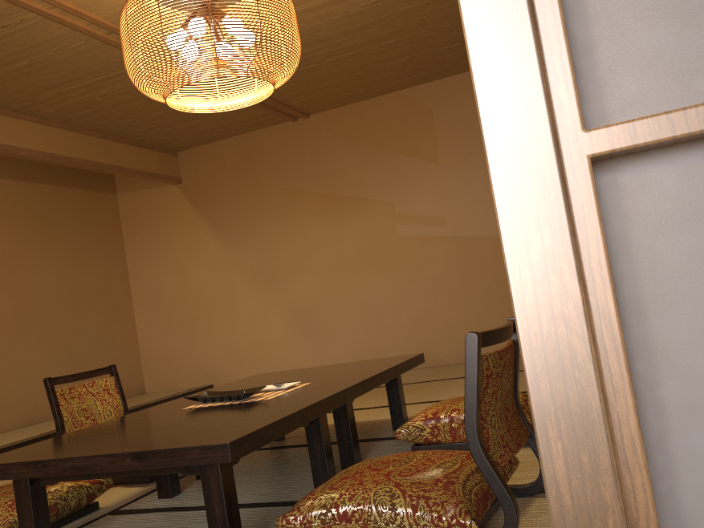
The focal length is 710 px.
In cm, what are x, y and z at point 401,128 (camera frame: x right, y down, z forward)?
(45, -122, 644)

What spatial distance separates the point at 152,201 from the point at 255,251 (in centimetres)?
134

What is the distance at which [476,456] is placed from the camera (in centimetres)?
178

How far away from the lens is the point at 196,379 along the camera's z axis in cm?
721

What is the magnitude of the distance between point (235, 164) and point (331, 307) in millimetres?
1742

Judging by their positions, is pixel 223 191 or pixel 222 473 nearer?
pixel 222 473

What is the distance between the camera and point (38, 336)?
619 centimetres

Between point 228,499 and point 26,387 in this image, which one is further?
point 26,387

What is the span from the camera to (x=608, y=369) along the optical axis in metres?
0.25

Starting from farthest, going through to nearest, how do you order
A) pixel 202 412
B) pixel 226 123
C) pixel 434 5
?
1. pixel 226 123
2. pixel 434 5
3. pixel 202 412

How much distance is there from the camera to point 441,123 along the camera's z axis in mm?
6318

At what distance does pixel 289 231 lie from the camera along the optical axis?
6841 mm

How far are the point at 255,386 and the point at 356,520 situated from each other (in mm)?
1492

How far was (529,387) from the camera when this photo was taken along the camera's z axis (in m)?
0.26

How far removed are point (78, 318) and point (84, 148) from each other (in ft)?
5.59

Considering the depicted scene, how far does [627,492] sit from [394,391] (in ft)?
11.1

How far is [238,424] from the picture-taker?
2150mm

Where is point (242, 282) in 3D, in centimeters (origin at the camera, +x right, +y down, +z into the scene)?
(-109, 19, 703)

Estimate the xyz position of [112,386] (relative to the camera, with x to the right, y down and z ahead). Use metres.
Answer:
(-1.32, 0.67, 3.88)

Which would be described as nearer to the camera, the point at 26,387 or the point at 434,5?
the point at 434,5

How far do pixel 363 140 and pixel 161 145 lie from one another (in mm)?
2001

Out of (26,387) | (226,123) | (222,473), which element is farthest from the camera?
(226,123)

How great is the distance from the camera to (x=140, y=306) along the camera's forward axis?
7455 millimetres
